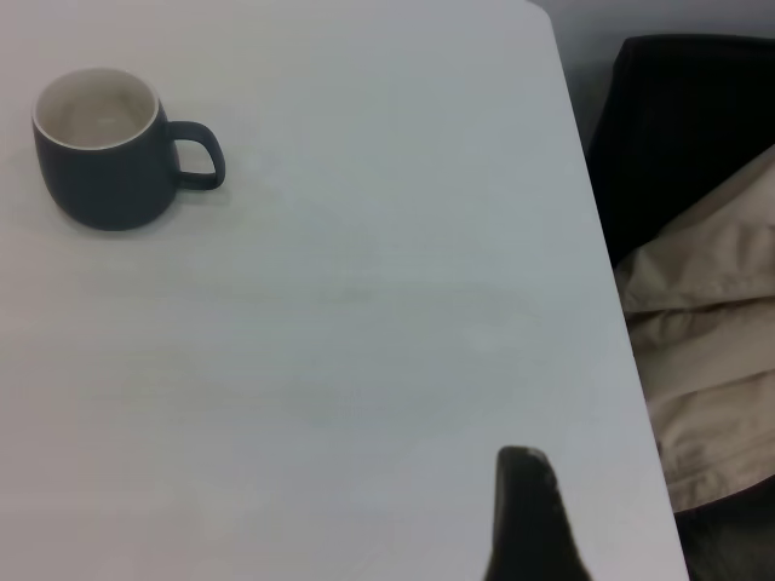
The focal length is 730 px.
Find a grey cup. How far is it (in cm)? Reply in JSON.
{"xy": [99, 151], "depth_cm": 48.3}
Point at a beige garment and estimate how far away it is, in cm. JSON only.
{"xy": [702, 303], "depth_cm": 65.8}
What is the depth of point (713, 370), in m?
0.624
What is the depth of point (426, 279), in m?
0.572
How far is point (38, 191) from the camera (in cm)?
56.4
